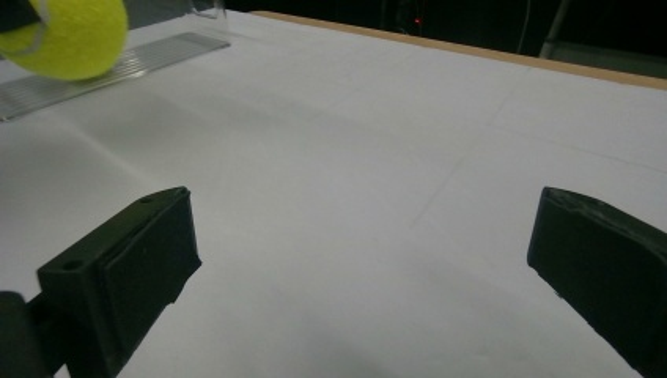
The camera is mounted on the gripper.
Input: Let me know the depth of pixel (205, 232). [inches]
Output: That's 7.2 in.
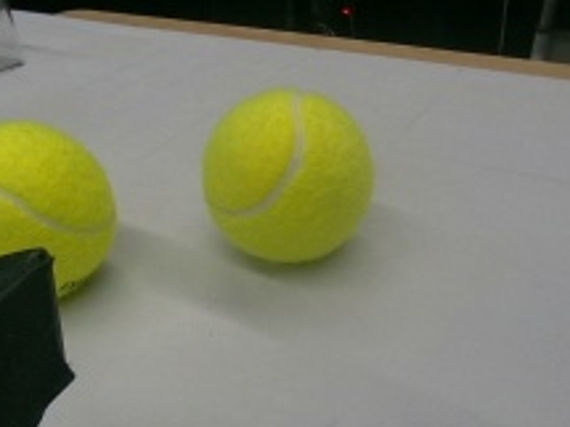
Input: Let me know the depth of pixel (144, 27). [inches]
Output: That's 22.1 in.
